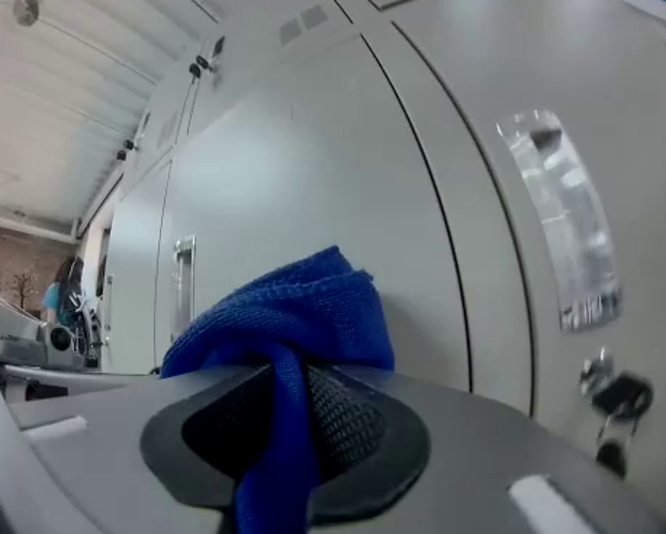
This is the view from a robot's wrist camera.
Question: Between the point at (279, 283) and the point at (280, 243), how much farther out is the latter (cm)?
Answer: 4.6 cm

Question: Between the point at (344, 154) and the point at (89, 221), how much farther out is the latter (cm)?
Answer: 199.6 cm

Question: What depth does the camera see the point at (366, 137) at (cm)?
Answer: 13.0 cm

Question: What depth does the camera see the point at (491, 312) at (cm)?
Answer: 9.6 cm

